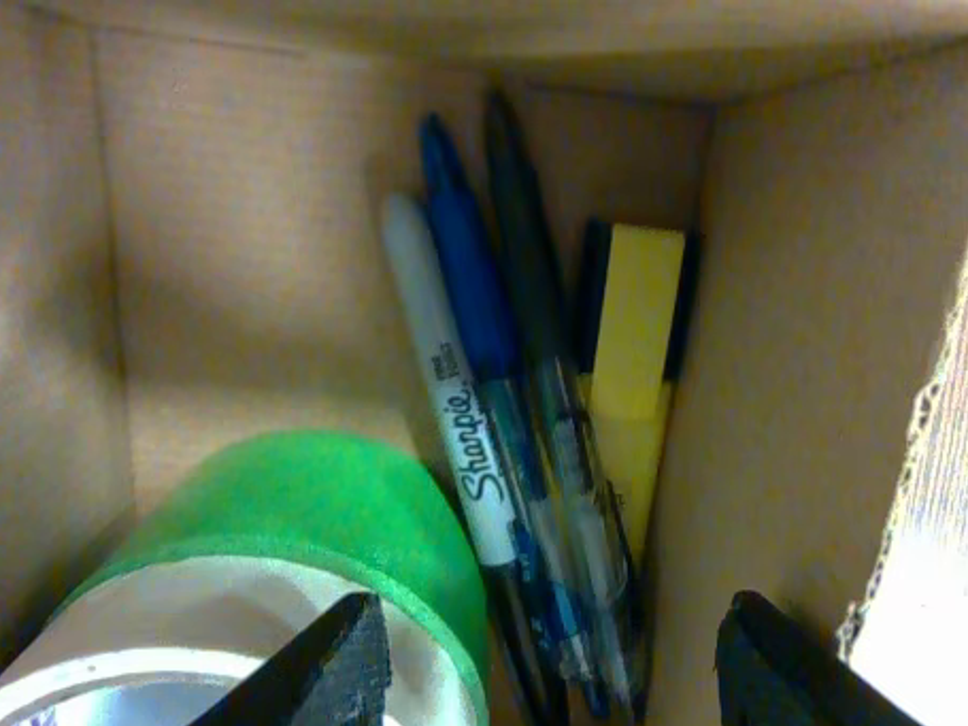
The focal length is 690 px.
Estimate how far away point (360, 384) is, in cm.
16.8
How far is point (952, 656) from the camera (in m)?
0.21
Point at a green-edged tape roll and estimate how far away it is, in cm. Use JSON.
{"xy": [315, 499], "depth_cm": 14.2}
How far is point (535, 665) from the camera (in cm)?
17.1
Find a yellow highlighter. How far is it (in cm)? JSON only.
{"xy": [637, 286], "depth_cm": 15.0}
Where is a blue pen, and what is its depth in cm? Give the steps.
Pixel: (481, 309)
Opposite edges: (428, 118), (583, 681)
Span in the image = √((583 - 428)² + (681 - 118)²) = 584 px
Real span ≈ 13.4 cm
Distance from the camera = focal length × real span / span in the image = 690 × 13.4 / 584 = 15.8 cm
